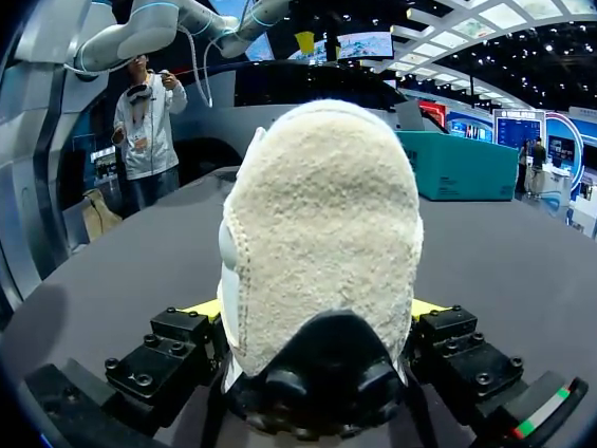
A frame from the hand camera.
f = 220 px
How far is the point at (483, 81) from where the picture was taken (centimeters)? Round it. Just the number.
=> 377
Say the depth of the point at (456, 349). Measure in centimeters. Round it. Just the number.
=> 5
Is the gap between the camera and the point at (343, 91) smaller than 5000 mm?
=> Yes
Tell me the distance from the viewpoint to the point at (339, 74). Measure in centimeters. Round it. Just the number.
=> 222
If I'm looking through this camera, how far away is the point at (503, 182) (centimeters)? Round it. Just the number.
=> 37
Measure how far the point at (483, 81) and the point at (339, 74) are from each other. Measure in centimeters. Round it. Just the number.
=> 555
